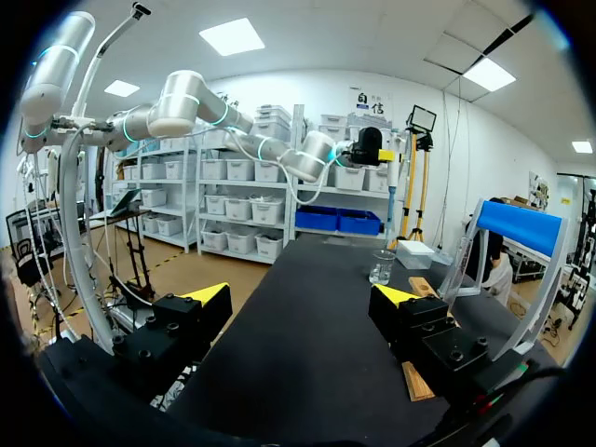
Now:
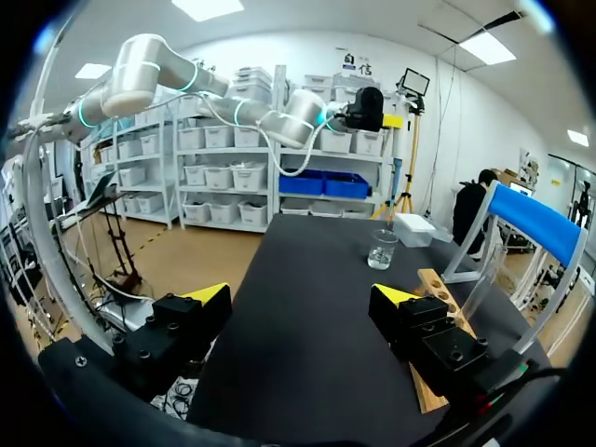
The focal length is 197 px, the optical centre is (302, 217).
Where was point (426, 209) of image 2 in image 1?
[437, 245]
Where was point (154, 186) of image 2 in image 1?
[174, 210]
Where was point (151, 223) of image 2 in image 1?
[168, 245]
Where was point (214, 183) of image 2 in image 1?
[233, 214]
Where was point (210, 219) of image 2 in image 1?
[227, 248]
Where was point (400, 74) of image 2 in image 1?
[409, 112]
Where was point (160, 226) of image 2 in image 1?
[177, 249]
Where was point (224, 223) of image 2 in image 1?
[241, 253]
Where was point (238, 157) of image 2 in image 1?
[258, 191]
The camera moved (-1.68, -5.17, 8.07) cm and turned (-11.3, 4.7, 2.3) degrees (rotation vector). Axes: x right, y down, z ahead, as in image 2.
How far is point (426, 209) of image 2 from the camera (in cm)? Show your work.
Match in image 1: (437, 245)
Lens distortion: too large to triangulate
Depth by eye: about 235.7 cm
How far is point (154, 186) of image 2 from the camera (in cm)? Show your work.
Match in image 1: (174, 210)
Lens distortion: too large to triangulate
Depth by eye: about 201.0 cm
